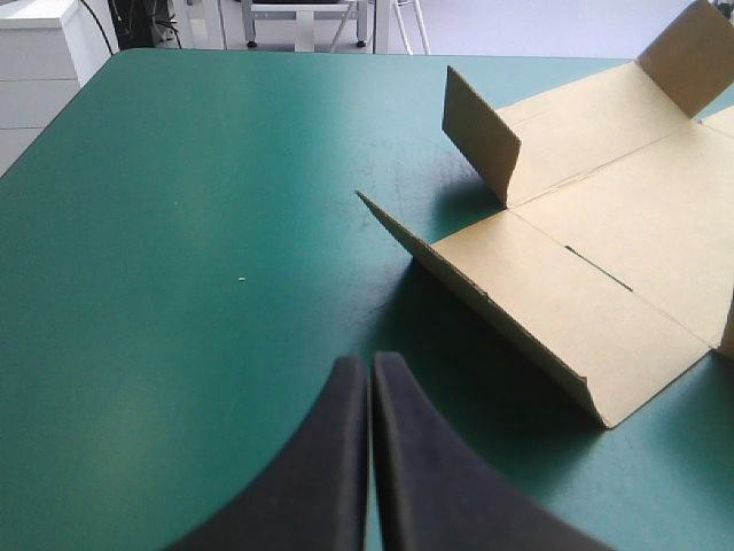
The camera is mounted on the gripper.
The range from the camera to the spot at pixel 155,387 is 32.8 cm.
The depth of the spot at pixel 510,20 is 240.9 cm.
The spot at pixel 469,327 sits 36.7 cm from the camera.
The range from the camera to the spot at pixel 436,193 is 48.1 cm.
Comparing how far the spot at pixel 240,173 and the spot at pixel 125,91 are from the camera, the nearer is the spot at pixel 240,173.
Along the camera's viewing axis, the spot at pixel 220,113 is 58.6 cm out.
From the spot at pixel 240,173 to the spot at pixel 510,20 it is 223.1 cm.
